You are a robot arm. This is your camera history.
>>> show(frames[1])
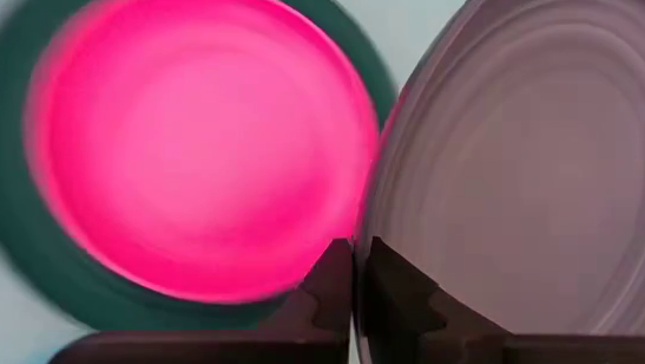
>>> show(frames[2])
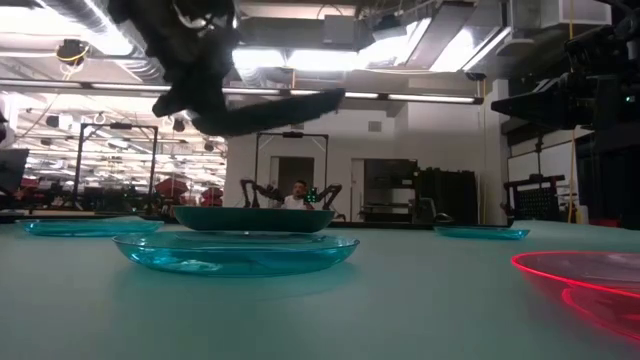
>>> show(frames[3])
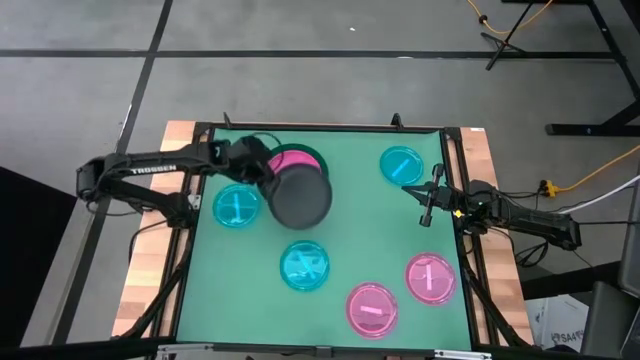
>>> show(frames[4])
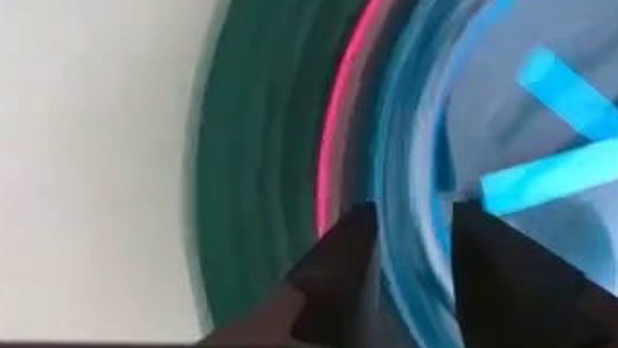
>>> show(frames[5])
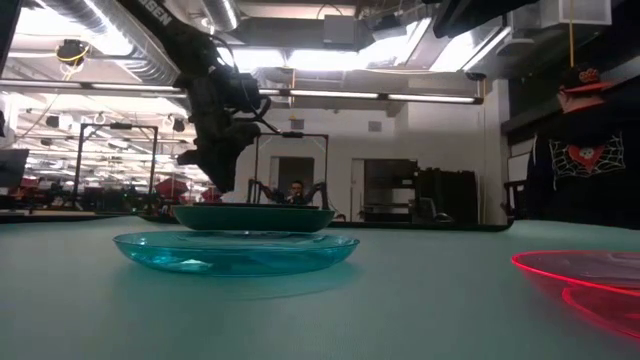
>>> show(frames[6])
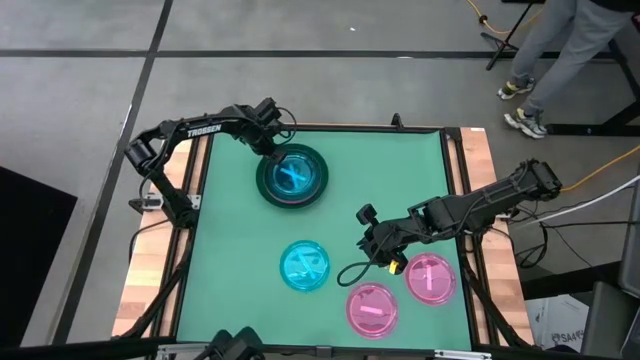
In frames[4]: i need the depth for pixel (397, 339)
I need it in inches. 5.7
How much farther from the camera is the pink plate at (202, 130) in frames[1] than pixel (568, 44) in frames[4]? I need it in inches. 3.2
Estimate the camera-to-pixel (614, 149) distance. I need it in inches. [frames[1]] 5.7
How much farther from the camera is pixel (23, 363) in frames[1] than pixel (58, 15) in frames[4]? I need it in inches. 1.7
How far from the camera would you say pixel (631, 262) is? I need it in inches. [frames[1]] 6.2
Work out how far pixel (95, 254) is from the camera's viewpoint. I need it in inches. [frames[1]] 7.5
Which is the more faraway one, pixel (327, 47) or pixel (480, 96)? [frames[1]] pixel (327, 47)
